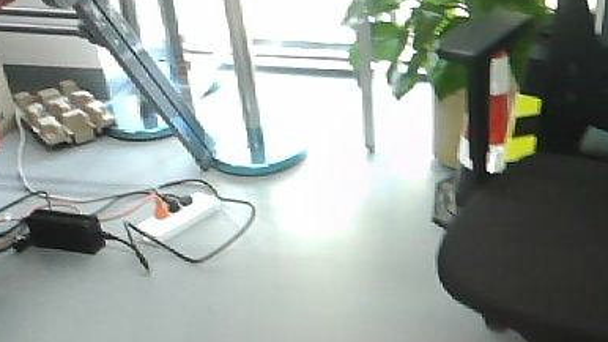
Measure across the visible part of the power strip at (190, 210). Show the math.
True size ~ 20.5 cm
Edges: (147, 234), (215, 197)
Apparent size = sqrt((215 - 147)**2 + (234 - 197)**2) = 77 px
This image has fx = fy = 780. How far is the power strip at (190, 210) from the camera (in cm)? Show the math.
Distance from the camera = focal length * true size / apparent size = 780 * 20.5 / 77 = 207.7 cm
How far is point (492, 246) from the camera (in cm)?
111.5
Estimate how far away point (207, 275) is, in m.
1.826
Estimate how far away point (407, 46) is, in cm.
208.1
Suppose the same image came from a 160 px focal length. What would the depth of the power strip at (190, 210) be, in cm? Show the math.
Distance from the camera = focal length * true size / apparent size = 160 * 20.5 / 77 = 42.6 cm
